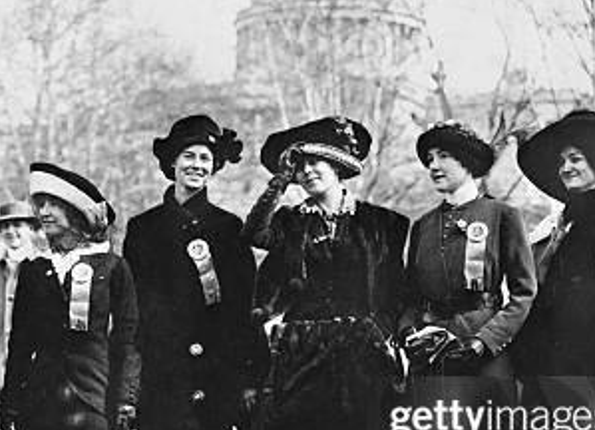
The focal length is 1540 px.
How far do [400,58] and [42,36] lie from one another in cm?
200

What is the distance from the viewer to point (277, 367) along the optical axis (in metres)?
5.01

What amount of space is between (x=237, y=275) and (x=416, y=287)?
607 mm

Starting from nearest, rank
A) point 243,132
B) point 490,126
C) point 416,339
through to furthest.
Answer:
point 416,339
point 490,126
point 243,132

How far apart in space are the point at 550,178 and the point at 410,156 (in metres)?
4.54

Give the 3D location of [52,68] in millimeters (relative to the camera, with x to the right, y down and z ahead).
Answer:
(-1261, -753, 7944)

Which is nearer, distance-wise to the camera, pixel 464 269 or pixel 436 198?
pixel 464 269

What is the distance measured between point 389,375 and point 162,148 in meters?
1.10

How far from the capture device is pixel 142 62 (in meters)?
7.82

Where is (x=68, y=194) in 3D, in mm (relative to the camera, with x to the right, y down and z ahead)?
(-759, -70, 5100)

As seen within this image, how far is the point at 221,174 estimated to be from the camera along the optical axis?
754 cm

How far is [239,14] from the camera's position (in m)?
7.34

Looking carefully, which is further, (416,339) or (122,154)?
(122,154)

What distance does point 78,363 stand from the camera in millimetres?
5043

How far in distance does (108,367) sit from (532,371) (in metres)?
1.40

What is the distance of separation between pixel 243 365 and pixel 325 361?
32 cm

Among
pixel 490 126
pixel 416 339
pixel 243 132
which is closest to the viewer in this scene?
pixel 416 339

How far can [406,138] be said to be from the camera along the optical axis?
962 centimetres

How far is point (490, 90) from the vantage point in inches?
296

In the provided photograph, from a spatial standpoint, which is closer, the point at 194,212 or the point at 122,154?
the point at 194,212

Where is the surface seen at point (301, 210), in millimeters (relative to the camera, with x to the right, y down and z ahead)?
(13, -16, 5044)

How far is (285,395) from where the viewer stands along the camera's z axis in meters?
5.00

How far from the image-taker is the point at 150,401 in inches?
204
